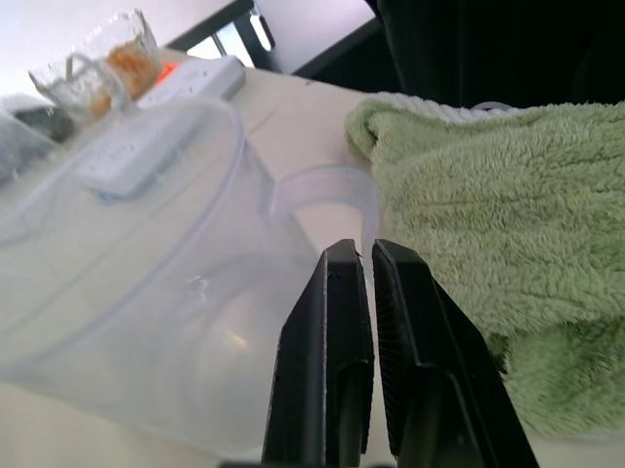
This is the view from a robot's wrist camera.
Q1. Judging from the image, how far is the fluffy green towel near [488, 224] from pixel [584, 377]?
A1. 54 millimetres

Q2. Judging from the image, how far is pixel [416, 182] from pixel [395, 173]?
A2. 17 millimetres

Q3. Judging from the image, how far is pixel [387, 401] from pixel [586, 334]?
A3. 82 millimetres

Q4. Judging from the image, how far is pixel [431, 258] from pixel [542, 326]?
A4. 42 millimetres

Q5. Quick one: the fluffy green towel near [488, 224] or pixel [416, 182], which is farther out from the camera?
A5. Pixel [416, 182]

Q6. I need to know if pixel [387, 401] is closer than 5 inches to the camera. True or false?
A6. True

